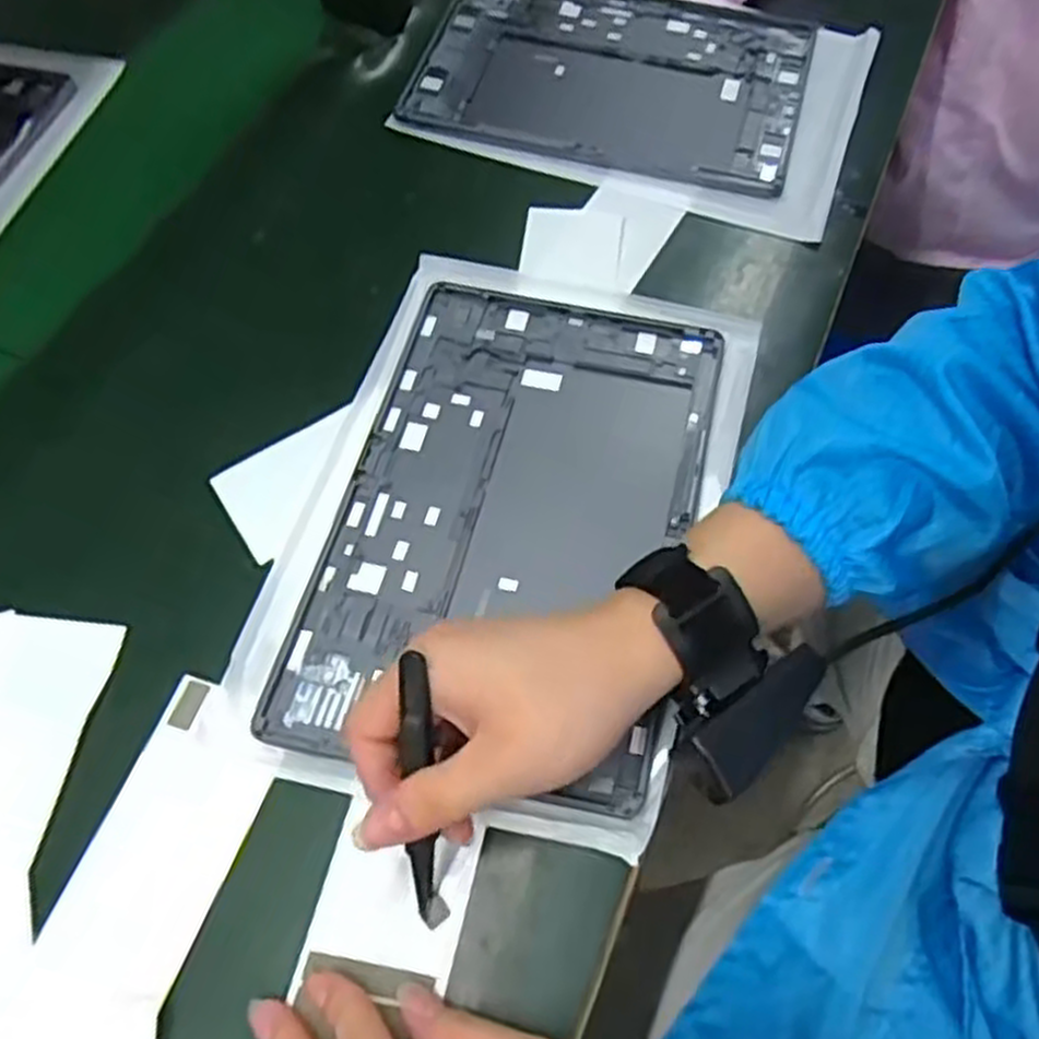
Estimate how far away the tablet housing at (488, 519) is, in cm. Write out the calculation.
Edge pixels: (663, 320), (561, 806)
True size ≈ 24.3 cm
Size in pixels = √((663 - 561)² + (806 - 320)²) = 497 px
Focal length ≈ 860 px
Distance = focal length · true size / size in pixels = 860 · 24.3 / 497 = 42.0 cm
